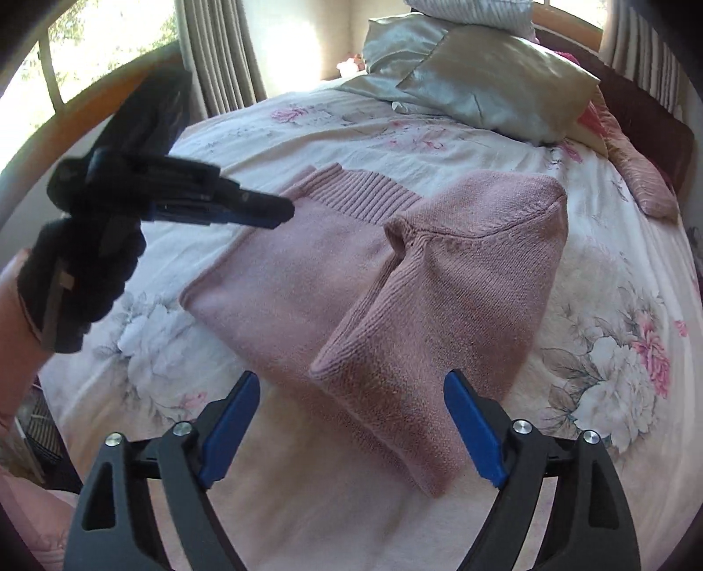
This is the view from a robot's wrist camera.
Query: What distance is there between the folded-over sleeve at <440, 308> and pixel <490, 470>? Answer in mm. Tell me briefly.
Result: Looks like 106 mm.
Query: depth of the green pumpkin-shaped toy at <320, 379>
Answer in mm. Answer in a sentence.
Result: I can't answer that: there isn't a green pumpkin-shaped toy in the photo.
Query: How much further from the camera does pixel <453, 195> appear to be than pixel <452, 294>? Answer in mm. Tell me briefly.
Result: Roughly 38 mm farther from the camera.
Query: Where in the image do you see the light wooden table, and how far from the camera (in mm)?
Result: I can't answer that: there isn't a light wooden table in the photo.
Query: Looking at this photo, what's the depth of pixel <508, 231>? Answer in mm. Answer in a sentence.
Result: The depth is 179 mm.
